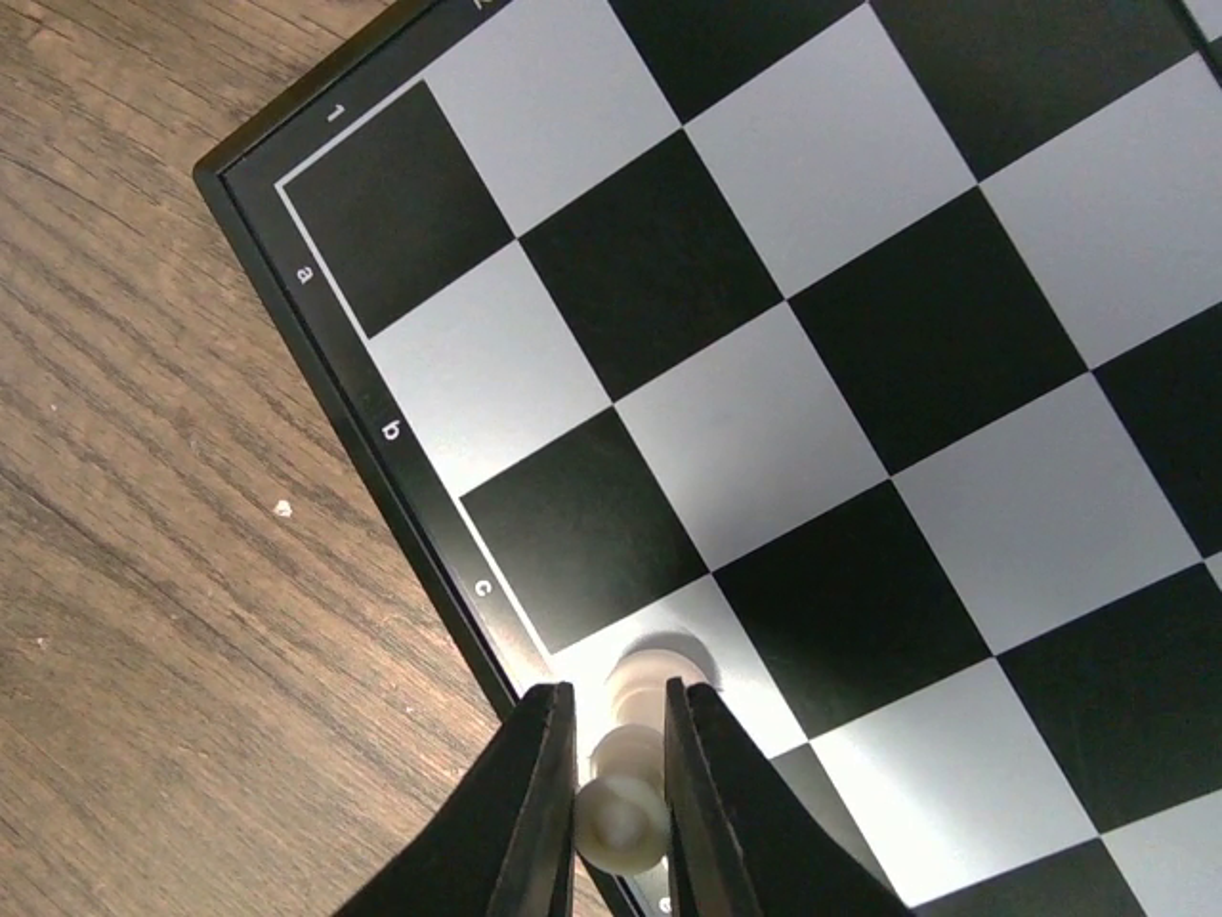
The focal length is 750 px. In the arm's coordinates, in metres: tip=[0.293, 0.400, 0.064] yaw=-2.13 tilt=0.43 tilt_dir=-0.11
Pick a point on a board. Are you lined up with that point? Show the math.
Board: at (770, 342)
Spot straight below the gripper: (619, 727)
Gap right in the picture ≈ 0.018 m
Gap up in the picture ≈ 0.052 m
Picture right, in the arm's axes = (cos(yaw), sin(yaw)) = (cos(-2.13), sin(-2.13)) = (-0.531, -0.848)
Picture up, in the arm's axes = (-sin(yaw), cos(yaw)) = (0.848, -0.531)
Move = gap right × picture right + gap up × picture up = 0.018 × (-0.531, -0.848) + 0.052 × (0.848, -0.531) = (0.035, -0.043) m
New position = tip + move = (0.293, 0.400) + (0.035, -0.043) = (0.328, 0.357) m
Distance to move = √(0.035² + (-0.043)²) = 0.055 m
Lined up (within 0.02 m)? 0.055 ≥ 0.02, so no
